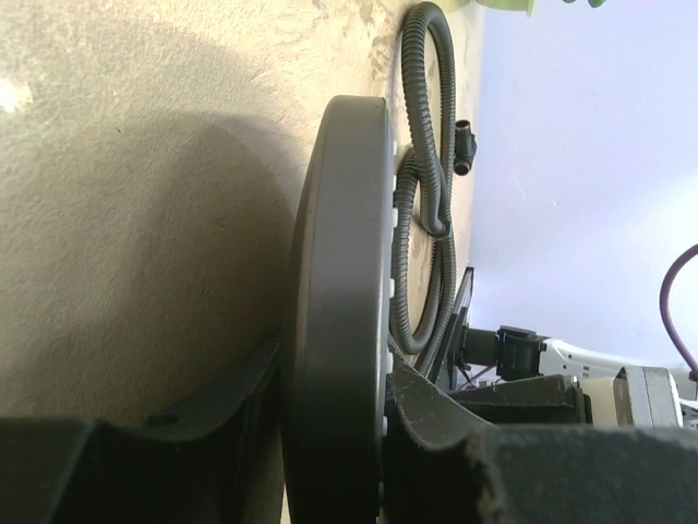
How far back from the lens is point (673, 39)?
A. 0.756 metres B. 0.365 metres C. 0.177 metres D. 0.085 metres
A. 0.756 metres
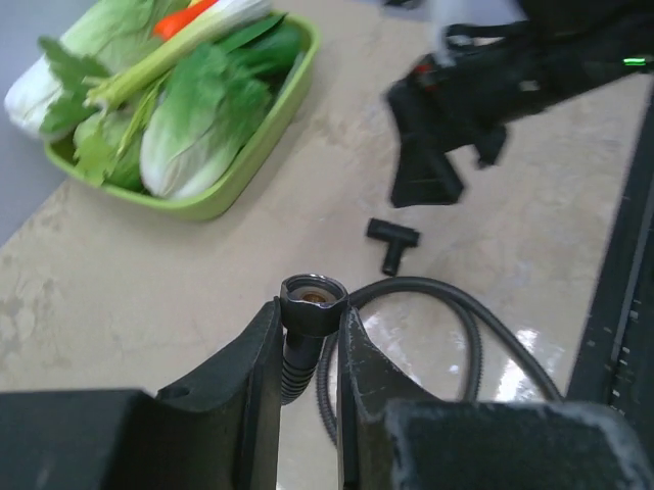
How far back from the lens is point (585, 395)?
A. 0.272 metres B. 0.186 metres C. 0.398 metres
C. 0.398 metres
